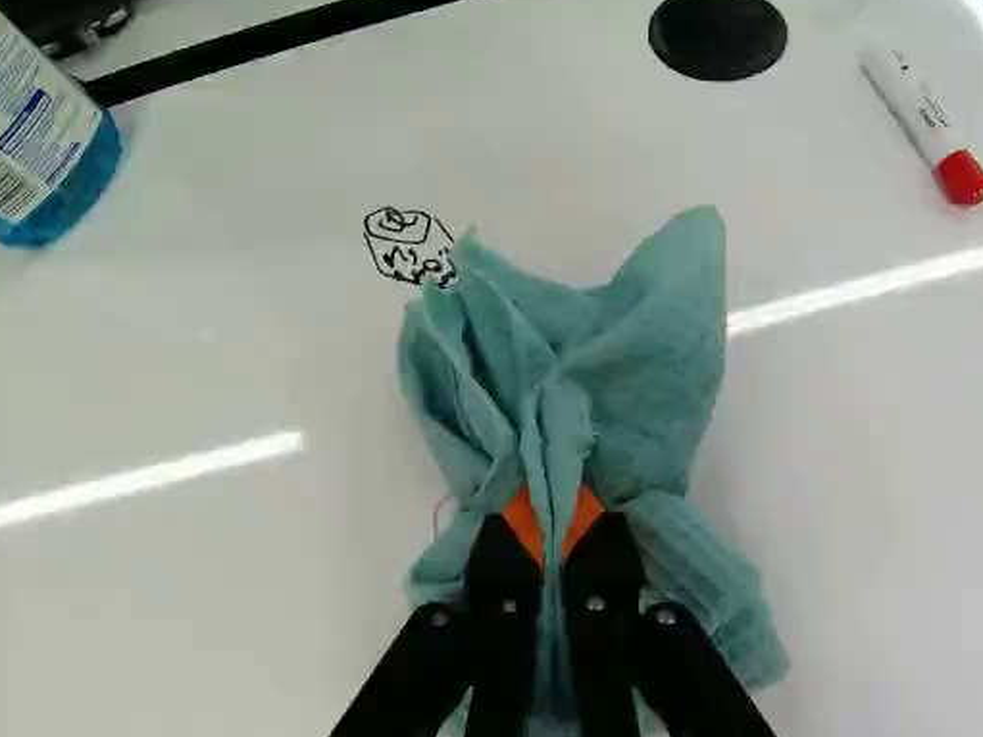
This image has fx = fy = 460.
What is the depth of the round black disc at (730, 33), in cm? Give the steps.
Actual size ~ 9.0 cm
Opposite edges: (649, 33), (787, 33)
Apparent size = 787 - 649 = 138 px
Distance from the camera = focal length * actual size / apparent size = 460 * 9.0 / 138 = 30.0 cm
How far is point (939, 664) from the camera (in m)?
0.191
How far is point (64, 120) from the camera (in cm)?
26.2
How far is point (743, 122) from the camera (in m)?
0.278
